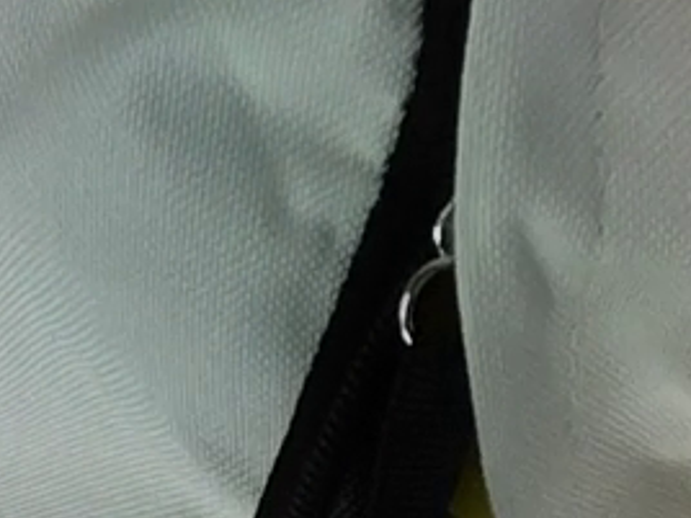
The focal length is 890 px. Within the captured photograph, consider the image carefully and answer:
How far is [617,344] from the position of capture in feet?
0.327

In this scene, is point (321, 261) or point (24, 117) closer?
point (321, 261)

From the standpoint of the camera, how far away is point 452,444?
9.8cm

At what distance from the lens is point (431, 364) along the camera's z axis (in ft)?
0.319

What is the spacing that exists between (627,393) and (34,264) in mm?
85

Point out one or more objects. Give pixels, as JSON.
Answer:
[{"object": "metal slider ring", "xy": [431, 269]}]

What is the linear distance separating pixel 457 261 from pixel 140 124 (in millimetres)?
46

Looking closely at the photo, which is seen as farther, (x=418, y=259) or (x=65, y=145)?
(x=65, y=145)

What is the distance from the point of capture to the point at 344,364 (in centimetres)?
9.8

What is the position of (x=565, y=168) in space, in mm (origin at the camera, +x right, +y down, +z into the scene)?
(24, -10, 93)

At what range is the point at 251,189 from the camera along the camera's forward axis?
101 mm

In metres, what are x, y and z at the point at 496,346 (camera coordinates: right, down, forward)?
(0.016, 0.009, 0.094)

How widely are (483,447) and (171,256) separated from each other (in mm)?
45

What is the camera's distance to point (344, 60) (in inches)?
3.58

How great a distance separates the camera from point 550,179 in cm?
9.2

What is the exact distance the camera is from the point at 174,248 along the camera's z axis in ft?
0.360
